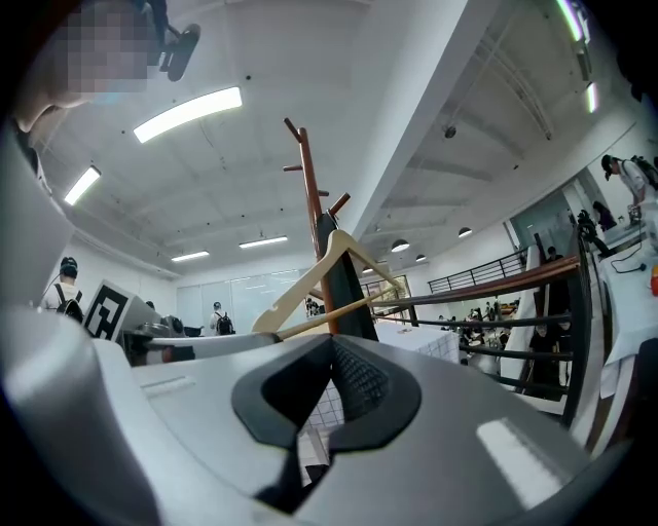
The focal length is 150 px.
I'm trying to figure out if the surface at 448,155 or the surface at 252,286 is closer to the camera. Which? the surface at 448,155
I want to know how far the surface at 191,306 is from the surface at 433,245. 9.50 m
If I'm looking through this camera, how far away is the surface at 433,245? 6.03 m
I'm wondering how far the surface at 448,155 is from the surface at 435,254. 4.55 m
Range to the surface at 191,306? 3.99 m
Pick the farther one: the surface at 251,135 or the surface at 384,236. the surface at 384,236
